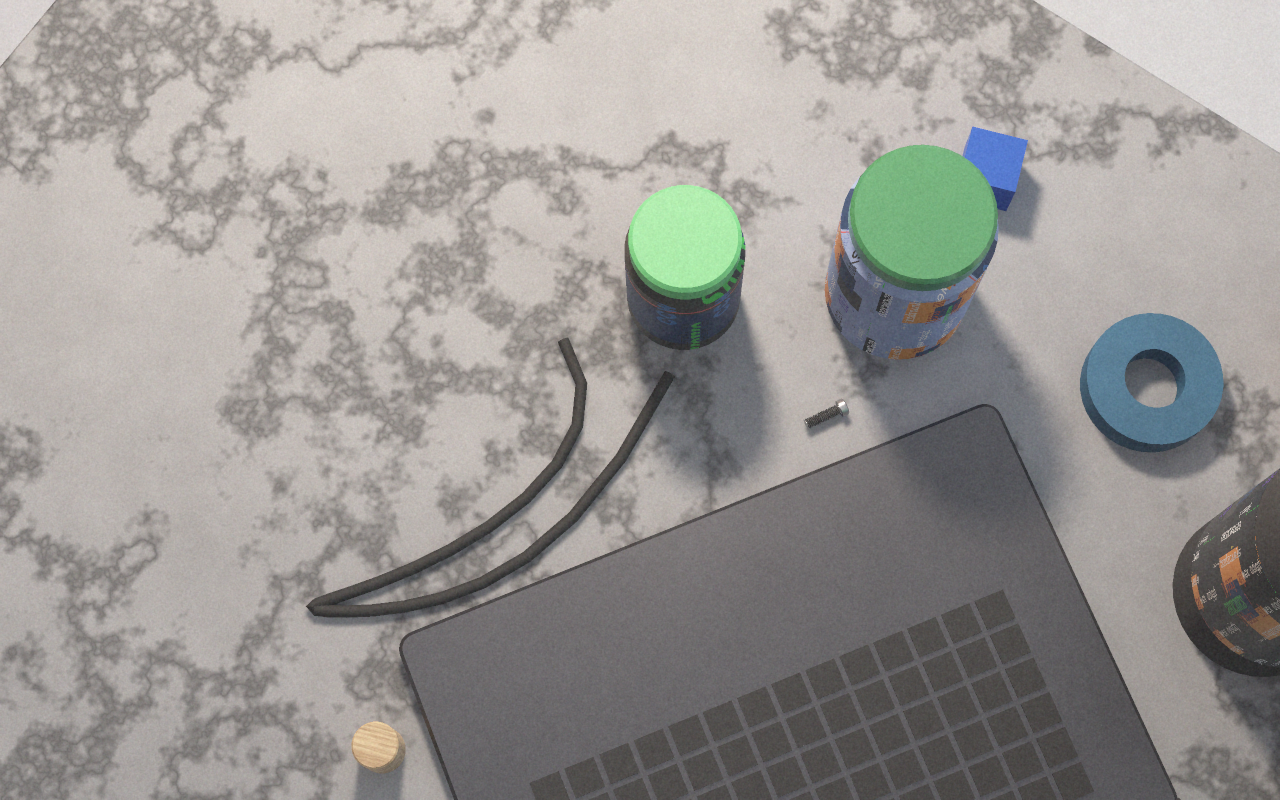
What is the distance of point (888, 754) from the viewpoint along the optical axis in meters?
1.040

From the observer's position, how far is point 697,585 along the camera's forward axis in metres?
1.063

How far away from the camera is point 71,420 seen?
1102mm

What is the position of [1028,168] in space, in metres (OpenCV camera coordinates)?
(0.215, -0.128, 1.131)

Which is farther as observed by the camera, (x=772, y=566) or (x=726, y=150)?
(x=726, y=150)

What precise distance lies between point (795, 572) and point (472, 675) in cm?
17.5

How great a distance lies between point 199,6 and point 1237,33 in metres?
1.042

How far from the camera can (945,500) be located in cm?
107.2

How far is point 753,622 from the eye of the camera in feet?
3.470

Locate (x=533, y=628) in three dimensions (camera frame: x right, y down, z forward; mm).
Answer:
(-55, 118, 1058)

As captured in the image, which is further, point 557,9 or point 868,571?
point 557,9

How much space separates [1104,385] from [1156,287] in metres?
0.072

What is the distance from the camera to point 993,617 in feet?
3.464

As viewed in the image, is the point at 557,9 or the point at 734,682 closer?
the point at 734,682

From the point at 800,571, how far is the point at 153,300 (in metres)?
0.381

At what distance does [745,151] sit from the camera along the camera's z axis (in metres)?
1.135

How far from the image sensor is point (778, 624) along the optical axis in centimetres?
105.7
